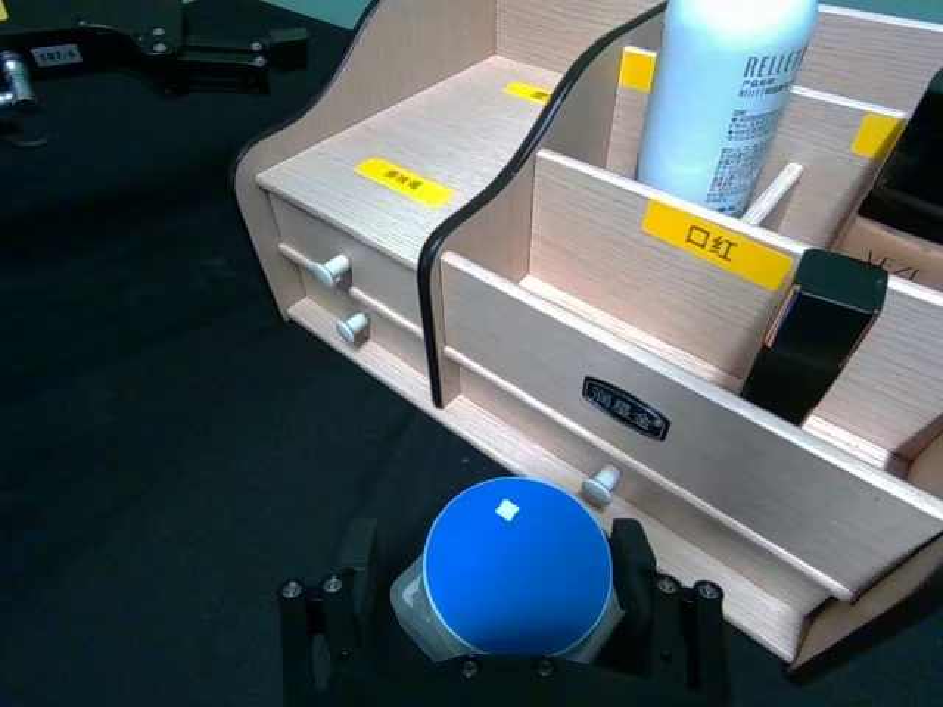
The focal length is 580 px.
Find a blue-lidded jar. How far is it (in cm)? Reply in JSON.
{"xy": [516, 573], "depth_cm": 16.1}
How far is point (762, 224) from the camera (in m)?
0.200
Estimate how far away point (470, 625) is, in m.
0.152
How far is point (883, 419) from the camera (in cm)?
18.8
